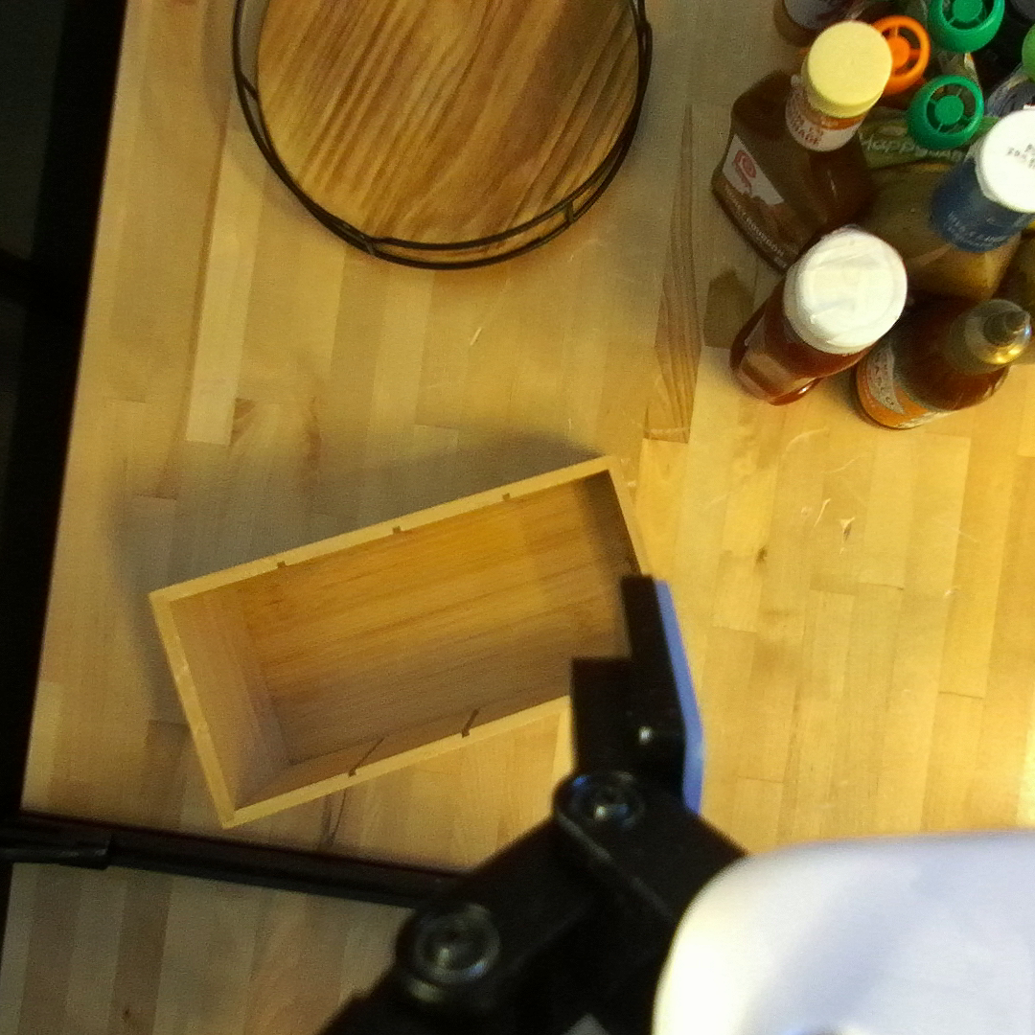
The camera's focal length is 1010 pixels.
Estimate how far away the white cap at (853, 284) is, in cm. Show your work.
Actual size ≈ 5.8 cm
Opposite edges: (801, 336), (891, 247)
Size in pixels = √((891 − 801)² + (336 − 247)²) = 127 px
Depth = focal length × actual size ÷ size in pixels = 1010 × 5.8 ÷ 127 = 46.1 cm
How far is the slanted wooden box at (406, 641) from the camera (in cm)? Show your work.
Actual size ≈ 26.8 cm
Opposite edges: (184, 711), (641, 569)
Size in pixels = √((641 − 184)² + (711 − 569)²) = 479 px
Depth = focal length × actual size ÷ size in pixels = 1010 × 26.8 ÷ 479 = 56.5 cm
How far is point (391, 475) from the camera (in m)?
0.62
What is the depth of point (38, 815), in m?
0.63
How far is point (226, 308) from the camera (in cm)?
62.6
